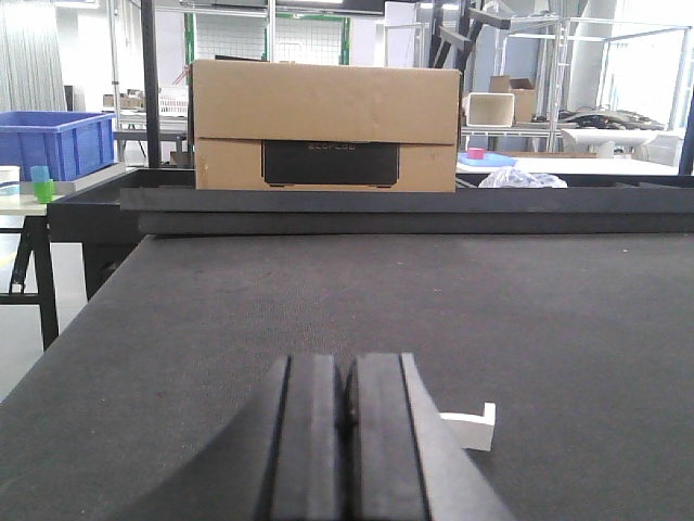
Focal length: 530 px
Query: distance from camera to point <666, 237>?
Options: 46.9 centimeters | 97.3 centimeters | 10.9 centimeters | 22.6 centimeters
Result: 97.3 centimeters
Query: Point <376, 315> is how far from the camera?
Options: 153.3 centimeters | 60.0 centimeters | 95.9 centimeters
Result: 60.0 centimeters
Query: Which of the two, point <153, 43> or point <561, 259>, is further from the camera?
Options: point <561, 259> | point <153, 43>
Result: point <153, 43>
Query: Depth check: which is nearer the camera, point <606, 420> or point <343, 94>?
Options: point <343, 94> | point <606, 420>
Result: point <606, 420>
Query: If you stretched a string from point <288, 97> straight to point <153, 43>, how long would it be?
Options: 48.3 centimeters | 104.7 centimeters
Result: 104.7 centimeters
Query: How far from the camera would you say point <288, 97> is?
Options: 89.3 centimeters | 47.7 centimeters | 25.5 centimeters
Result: 89.3 centimeters
